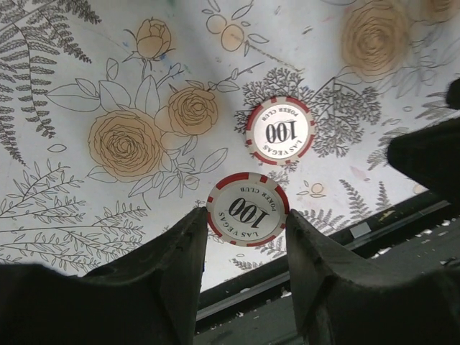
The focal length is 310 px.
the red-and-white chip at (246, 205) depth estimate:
14.4 cm.
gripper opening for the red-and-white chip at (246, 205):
3.8 cm.
